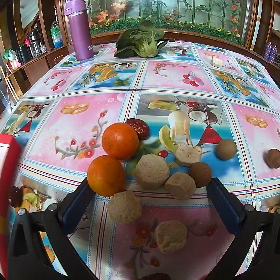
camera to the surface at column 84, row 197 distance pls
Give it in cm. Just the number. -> 8.8
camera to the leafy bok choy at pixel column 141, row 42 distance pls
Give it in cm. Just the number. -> 25.0
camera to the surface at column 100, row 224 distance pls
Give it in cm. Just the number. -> 9.2
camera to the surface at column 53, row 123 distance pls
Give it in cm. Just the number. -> 16.9
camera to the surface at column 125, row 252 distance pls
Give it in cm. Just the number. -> 7.6
